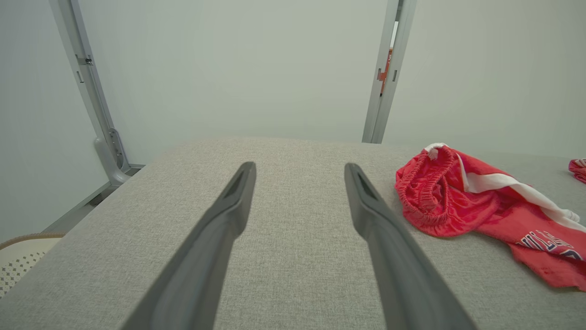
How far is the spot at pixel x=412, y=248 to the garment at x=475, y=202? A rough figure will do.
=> 286 millimetres
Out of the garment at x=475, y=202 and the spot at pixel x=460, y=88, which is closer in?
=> the garment at x=475, y=202
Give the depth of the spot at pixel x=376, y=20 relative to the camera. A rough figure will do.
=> 648 millimetres
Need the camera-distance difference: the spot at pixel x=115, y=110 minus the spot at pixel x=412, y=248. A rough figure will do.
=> 787 millimetres
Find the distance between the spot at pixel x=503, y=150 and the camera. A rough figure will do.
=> 798 millimetres
